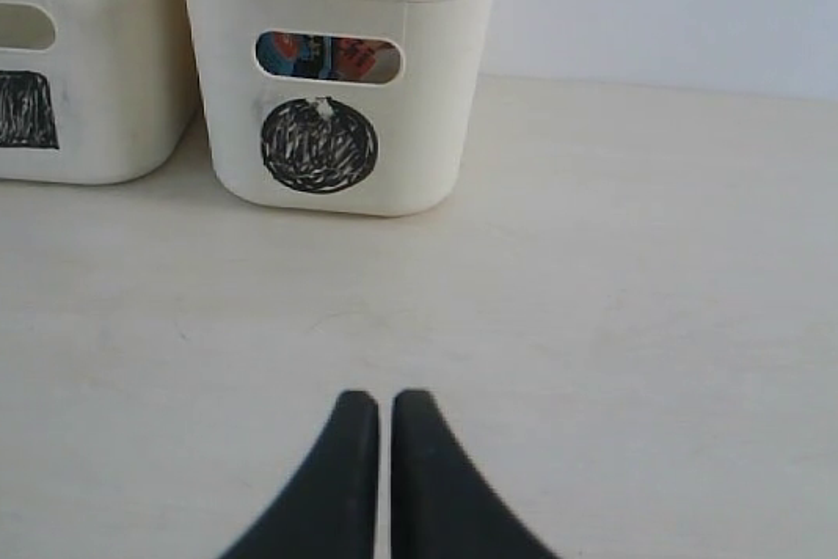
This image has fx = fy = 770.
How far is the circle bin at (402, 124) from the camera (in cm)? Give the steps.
Physical span ≈ 15.7 cm
Edges: (196, 54), (480, 54)
Apparent span = 480 - 196 = 284 px
Distance = focal length · physical span / apparent span = 770 · 15.7 / 284 = 42.6 cm
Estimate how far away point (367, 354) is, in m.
0.381
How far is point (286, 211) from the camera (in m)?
0.478
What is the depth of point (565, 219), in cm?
48.9
